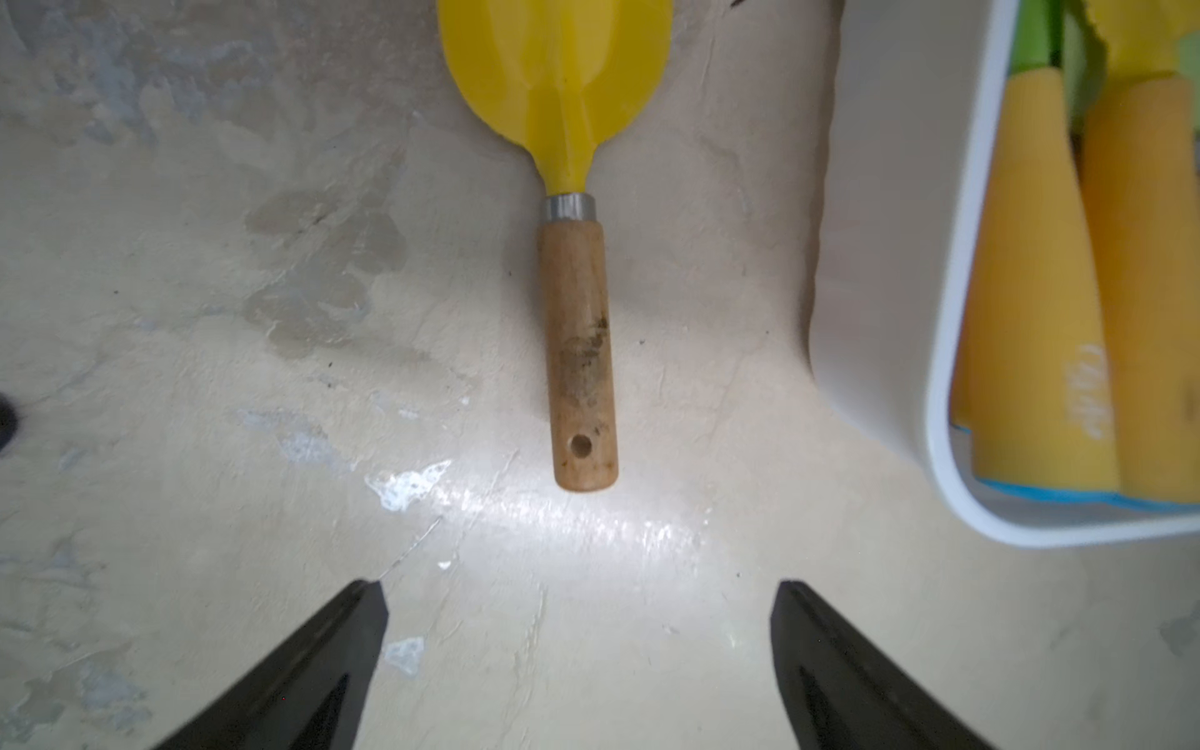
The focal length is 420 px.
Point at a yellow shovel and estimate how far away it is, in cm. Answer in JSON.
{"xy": [556, 66], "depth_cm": 12.1}
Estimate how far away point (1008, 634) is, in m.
0.216
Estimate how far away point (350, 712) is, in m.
0.086
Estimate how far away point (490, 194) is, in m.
0.139
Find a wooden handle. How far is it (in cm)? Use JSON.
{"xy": [572, 279], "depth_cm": 12.7}
